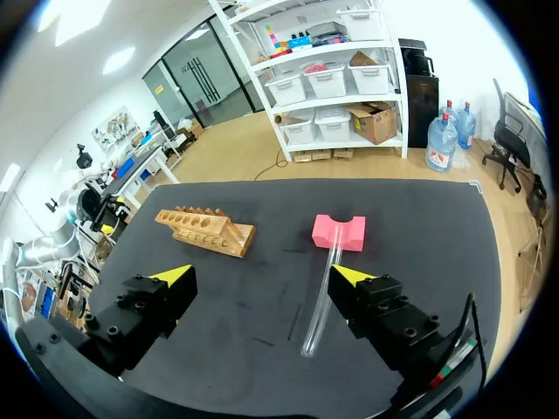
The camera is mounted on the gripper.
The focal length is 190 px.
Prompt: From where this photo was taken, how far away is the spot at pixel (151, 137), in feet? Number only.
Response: 9.1

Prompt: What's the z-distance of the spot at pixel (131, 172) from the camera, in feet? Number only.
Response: 4.6

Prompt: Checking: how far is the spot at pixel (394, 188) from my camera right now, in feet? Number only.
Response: 1.0

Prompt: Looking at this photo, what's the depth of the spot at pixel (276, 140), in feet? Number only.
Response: 7.4

